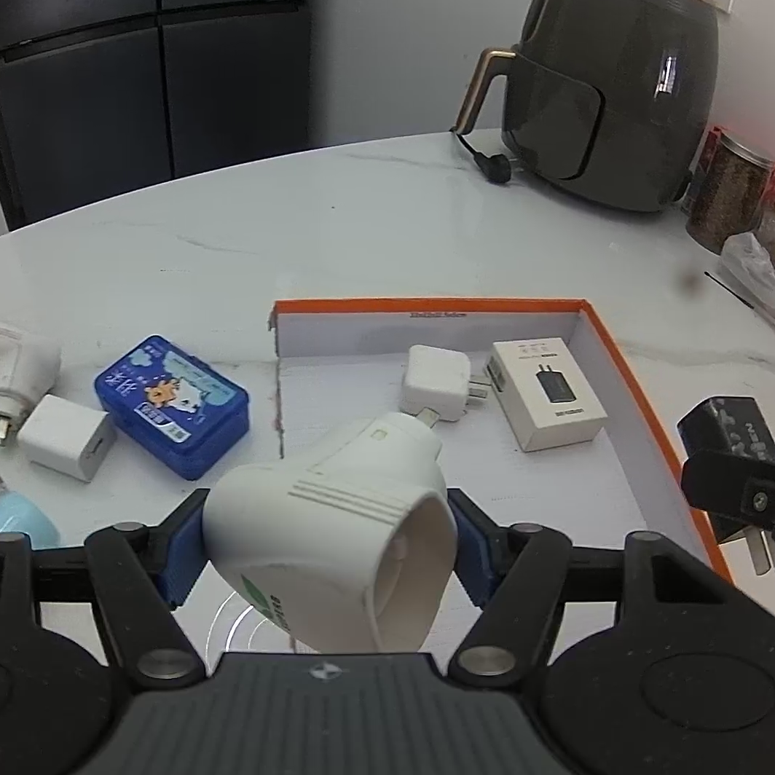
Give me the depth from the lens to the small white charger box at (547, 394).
About 32.9cm.
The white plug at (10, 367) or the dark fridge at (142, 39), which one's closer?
The white plug.
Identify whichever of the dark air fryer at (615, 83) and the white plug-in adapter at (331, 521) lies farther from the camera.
The dark air fryer.
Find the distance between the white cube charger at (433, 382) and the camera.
About 33.0cm.
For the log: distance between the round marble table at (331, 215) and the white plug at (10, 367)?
About 33.5cm.
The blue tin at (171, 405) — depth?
About 30.7cm.
